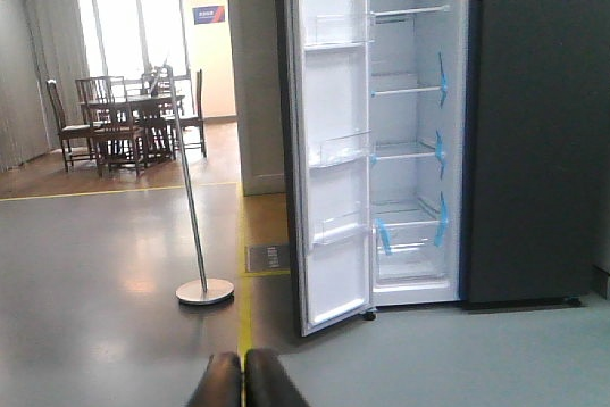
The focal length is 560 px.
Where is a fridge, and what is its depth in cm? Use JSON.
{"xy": [395, 127], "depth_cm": 255.9}
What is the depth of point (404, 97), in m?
2.516
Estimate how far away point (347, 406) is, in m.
1.691
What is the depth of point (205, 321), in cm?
238.4
